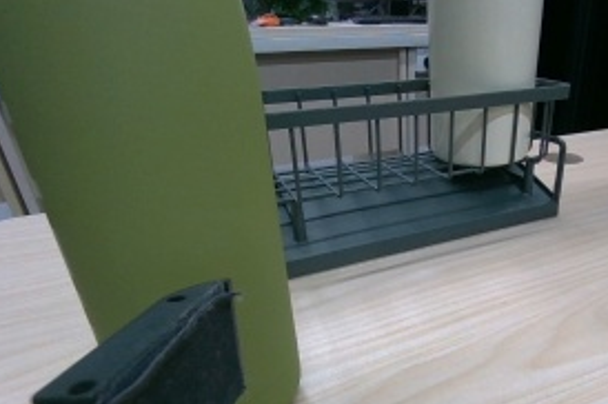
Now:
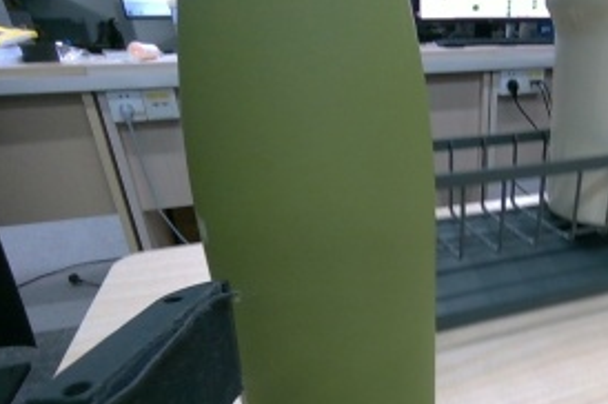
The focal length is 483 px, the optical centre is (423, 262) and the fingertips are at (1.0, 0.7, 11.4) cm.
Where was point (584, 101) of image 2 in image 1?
[454, 43]
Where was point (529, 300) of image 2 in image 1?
[412, 238]
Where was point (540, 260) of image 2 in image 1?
[424, 202]
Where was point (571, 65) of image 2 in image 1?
[442, 7]
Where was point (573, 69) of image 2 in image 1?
[444, 11]
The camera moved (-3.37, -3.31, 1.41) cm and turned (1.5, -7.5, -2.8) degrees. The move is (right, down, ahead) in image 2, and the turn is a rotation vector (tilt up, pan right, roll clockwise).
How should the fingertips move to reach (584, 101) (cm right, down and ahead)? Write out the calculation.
Match in image 1: (454, 43)
Lens distortion: small
Corrected for the turn = (454, 43) rotated by (-1.5, 7.5, 2.8) degrees = (528, 58)
Disparity in x = 528 - 584 = -56 px
Pixels from centre = 528 - 423 = 105 px
Depth = (focal length · move right - pixels from centre · move ahead) / disparity = (483 · (-3.37) - 105 · 1.41) / (-56) = (-1627.71 - 148.05) / (-56) = -1775.76 / (-56) = 31.7 cm
Right of the camera = (x - centre x) · depth / focal length = (584 - 423) · 31.7 / 483 = 10.6 cm
Down from the camera = (y - centre y) · depth / focal length = (101 - 262) · 31.7 / 483 = -10.6 cm
Offset = (right, down, depth) - fingertips = (10.6, -10.6, 31.7) - (1.0, 0.7, 11.4) = (9.6, -11.3, 20.3) cm
Between the fingers? no
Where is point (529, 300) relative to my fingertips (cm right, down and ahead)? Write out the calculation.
Match in image 1: (412, 238)
Lens distortion: small
Corrected for the turn = (412, 238) rotated by (-1.5, 7.5, 2.8) degrees = (476, 252)
Disparity in x = 476 - 529 = -53 px
Pixels from centre = 476 - 423 = 53 px
Depth = (focal length · move right - pixels from centre · move ahead) / disparity = (483 · (-3.37) - 53 · 1.41) / (-53) = (-1627.71 - 74.73) / (-53) = -1702.44 / (-53) = 32.1 cm
Right of the camera = (x - centre x) · depth / focal length = (529 - 423) · 32.1 / 483 = 7.0 cm
Down from the camera = (y - centre y) · depth / focal length = (300 - 262) · 32.1 / 483 = 2.5 cm
Offset = (right, down, depth) - fingertips = (7.0, 2.5, 32.1) - (1.0, 0.7, 11.4) = (6.0, 1.8, 20.7) cm
Between the fingers? no
